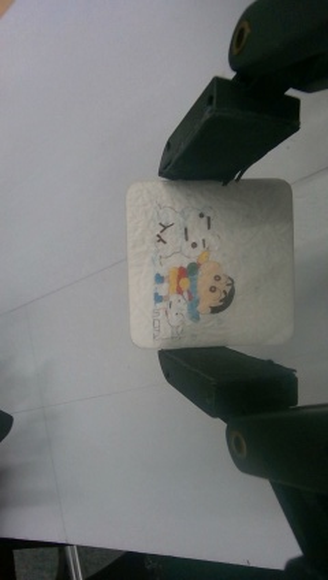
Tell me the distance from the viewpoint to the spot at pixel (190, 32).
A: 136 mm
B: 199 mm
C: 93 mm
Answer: B
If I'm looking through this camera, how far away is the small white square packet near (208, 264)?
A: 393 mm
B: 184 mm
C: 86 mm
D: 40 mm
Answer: C
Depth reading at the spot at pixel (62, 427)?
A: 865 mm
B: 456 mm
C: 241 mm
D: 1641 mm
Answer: C
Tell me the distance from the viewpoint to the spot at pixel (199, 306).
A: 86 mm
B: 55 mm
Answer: A
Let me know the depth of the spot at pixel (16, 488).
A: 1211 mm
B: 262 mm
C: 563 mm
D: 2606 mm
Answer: B
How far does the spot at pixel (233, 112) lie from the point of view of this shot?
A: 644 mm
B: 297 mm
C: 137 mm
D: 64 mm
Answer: D
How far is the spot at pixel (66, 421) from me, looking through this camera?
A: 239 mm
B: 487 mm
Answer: A
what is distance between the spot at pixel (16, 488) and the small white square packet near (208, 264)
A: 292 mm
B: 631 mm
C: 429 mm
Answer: A
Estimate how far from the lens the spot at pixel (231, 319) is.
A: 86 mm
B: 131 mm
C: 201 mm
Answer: A
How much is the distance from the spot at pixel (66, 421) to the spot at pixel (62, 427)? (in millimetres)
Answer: 7 mm.
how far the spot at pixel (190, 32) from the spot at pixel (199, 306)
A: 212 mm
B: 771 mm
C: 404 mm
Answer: A
